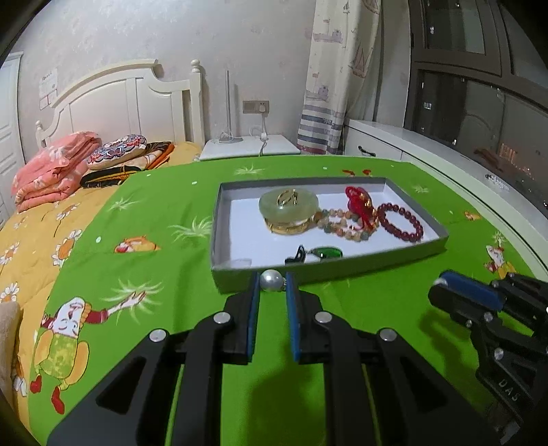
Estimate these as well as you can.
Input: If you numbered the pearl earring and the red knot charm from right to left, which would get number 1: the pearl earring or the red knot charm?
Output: the red knot charm
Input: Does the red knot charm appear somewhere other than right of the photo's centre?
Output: no
